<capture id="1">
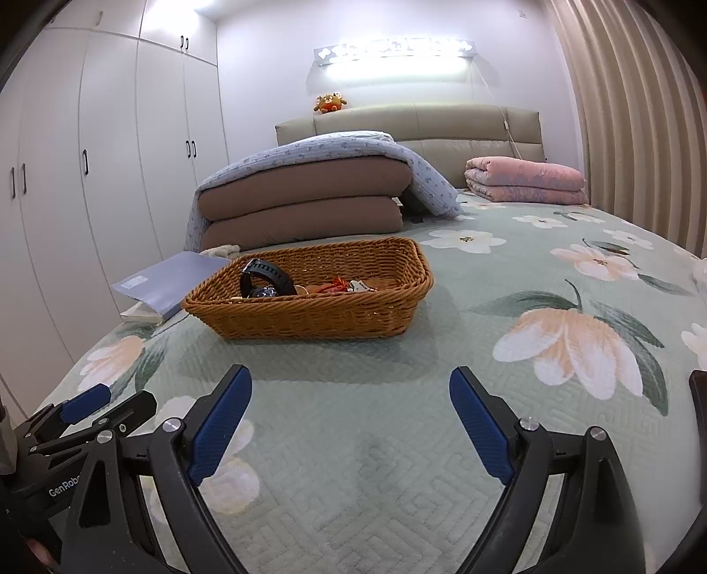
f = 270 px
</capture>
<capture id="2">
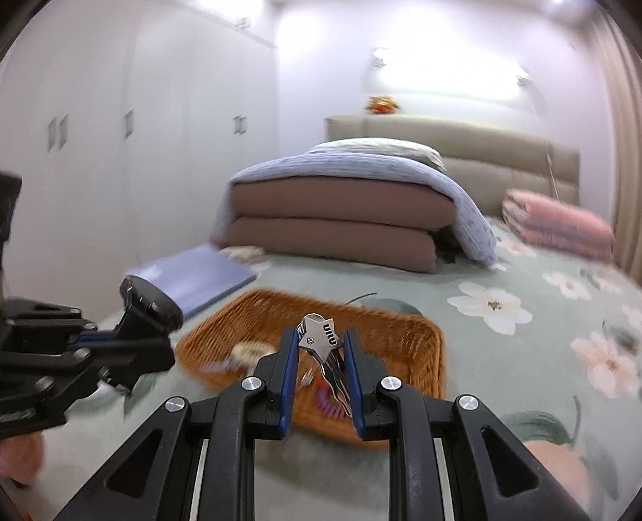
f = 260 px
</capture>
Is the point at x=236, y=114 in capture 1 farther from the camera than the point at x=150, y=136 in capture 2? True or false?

True.

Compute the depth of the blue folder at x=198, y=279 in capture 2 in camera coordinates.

About 0.489 m.

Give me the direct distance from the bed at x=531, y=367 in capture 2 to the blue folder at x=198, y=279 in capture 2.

About 0.626 m.

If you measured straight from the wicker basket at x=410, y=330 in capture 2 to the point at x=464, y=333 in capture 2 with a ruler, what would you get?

About 0.141 m.

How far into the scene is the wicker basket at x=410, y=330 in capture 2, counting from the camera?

About 0.304 m.

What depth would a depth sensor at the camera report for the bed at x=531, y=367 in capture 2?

About 0.259 m.

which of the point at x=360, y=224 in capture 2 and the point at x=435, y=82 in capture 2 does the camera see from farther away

The point at x=435, y=82 in capture 2.

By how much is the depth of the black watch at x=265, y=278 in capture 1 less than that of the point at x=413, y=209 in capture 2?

0.308 m.

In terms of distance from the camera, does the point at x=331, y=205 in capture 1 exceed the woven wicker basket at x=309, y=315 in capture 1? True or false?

True.

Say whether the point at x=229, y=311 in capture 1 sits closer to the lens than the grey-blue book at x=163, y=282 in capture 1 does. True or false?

True.

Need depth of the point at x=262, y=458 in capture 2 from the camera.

About 0.186 m.

